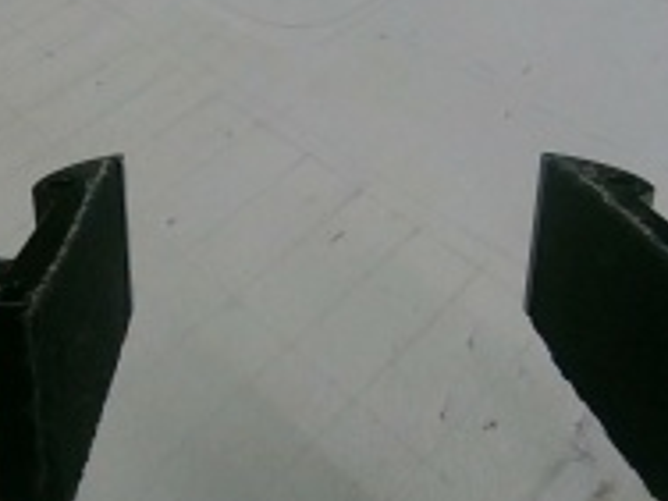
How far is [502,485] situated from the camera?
16.4cm

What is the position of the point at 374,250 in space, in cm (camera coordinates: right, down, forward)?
(1.0, 0.0, 19.9)

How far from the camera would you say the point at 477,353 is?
182 millimetres

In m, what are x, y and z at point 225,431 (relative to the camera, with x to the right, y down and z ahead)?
(-0.024, 0.039, 0.169)

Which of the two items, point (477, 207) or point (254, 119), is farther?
point (254, 119)

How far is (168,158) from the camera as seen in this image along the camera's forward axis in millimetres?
219

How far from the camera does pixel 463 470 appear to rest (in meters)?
0.165

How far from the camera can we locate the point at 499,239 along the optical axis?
0.201 meters

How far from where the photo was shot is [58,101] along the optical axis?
0.234 m

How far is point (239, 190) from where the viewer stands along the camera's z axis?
21.1 centimetres

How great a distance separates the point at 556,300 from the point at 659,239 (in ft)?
0.083

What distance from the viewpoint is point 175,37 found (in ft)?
0.831

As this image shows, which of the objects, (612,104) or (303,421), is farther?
(612,104)

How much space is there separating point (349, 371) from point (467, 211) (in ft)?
0.185

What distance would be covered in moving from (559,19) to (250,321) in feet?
0.489

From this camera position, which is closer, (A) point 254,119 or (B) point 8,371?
(B) point 8,371

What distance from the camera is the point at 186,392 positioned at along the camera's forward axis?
6.87 inches

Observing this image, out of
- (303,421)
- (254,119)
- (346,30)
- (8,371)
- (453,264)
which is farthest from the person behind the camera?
(346,30)

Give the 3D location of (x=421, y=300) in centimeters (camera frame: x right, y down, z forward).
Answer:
(2.0, 1.1, 19.0)

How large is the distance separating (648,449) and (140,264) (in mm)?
138

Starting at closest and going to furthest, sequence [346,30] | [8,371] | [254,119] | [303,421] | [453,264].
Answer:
[8,371] → [303,421] → [453,264] → [254,119] → [346,30]

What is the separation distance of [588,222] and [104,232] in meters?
0.058

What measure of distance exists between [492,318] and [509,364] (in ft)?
0.040
